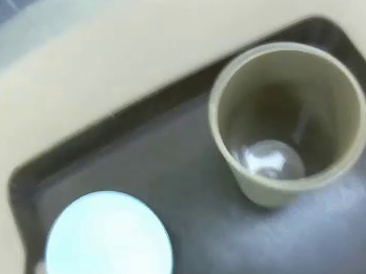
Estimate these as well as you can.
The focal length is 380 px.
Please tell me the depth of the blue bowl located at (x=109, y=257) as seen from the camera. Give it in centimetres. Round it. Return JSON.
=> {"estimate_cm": 34}
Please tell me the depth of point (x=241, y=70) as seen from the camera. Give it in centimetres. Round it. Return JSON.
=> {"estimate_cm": 22}
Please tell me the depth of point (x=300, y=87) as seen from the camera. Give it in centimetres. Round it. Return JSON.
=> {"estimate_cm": 25}
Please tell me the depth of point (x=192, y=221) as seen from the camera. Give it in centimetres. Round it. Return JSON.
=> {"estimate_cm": 36}
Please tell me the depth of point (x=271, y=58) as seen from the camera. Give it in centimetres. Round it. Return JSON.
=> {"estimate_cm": 22}
